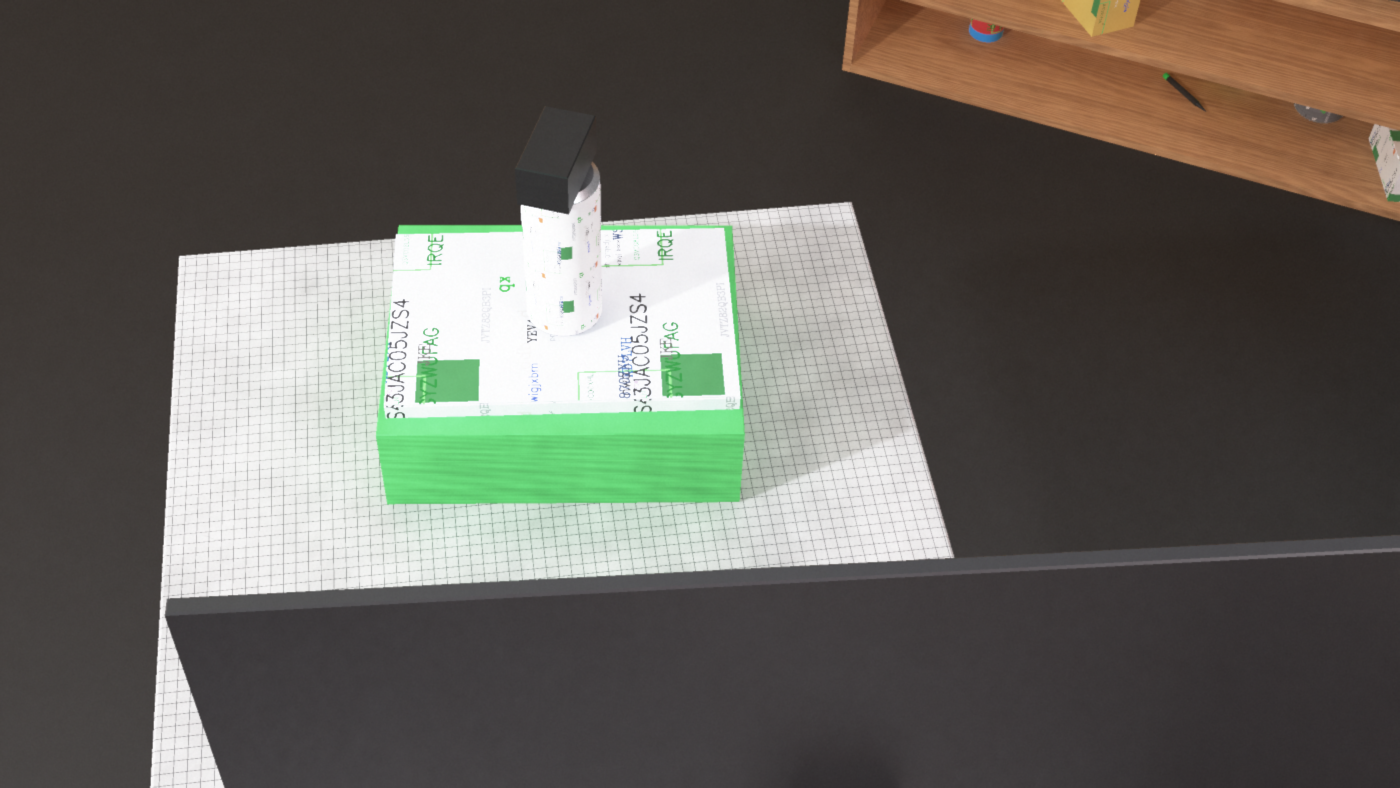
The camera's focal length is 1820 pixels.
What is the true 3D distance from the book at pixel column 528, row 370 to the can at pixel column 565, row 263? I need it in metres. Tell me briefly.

That's roughly 0.09 m.

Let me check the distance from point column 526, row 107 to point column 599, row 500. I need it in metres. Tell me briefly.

I get 1.47 m.

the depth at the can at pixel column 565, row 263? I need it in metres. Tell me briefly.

It's about 1.22 m away.

